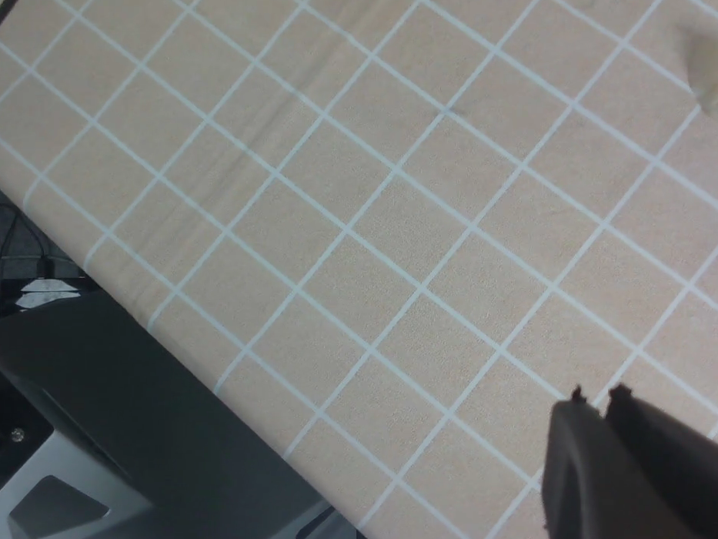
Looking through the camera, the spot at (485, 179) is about 357 mm away.
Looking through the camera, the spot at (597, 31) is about 365 mm away.
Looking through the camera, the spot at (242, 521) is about 588 mm away.
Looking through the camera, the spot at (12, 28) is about 389 mm away.
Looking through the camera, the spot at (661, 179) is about 351 mm away.
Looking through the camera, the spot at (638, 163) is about 353 mm away.
